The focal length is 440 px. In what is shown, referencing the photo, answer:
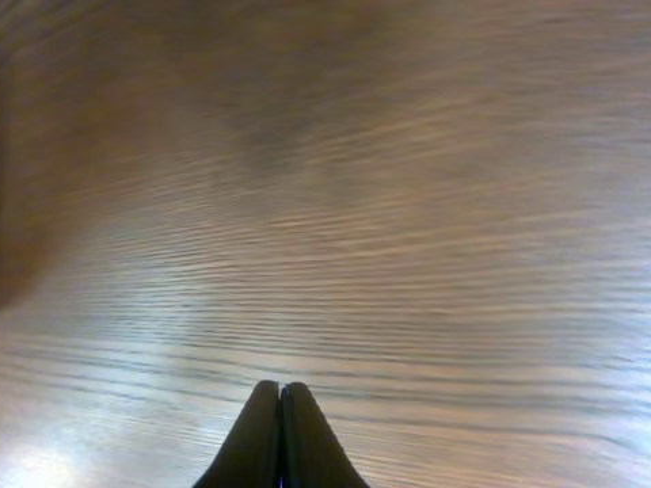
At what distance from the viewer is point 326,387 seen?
169 millimetres

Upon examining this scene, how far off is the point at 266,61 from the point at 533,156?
0.08m

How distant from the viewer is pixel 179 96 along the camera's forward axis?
14.6cm

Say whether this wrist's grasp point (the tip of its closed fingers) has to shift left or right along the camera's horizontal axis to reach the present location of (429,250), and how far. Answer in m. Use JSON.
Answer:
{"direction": "right", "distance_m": 0.040}

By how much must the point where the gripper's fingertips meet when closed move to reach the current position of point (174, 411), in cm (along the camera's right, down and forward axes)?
(-6.6, 4.9, 11.9)

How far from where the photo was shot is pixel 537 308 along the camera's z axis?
0.13m

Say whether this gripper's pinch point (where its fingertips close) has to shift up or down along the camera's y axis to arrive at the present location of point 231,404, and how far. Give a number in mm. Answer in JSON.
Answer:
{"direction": "down", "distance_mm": 38}

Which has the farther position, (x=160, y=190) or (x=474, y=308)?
(x=160, y=190)

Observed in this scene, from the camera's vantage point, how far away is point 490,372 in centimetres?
14.2

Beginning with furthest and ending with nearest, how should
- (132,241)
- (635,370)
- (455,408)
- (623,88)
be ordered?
(132,241)
(455,408)
(635,370)
(623,88)

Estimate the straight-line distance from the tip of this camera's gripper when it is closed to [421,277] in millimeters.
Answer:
64

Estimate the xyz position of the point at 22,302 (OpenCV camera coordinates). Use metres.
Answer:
(-0.172, 0.034, 0.233)

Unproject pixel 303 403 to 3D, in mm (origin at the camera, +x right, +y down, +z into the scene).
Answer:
(-4, 29, 79)

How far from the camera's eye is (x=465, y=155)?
12.1cm

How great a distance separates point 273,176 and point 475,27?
0.07 m

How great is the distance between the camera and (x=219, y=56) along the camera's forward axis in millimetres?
135

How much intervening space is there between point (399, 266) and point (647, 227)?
0.201 ft

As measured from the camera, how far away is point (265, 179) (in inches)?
5.74

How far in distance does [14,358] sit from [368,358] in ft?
0.79

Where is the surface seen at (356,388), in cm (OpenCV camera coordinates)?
(1.1, 5.3, 16.4)

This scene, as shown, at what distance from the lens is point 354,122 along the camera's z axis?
128mm

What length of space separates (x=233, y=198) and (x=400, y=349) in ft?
0.25

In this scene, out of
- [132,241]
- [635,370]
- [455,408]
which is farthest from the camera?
[132,241]

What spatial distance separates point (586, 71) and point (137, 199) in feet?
0.49

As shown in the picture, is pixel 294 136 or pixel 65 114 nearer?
pixel 294 136

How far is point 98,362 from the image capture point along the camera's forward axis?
0.735 ft

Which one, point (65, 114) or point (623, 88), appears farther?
point (65, 114)
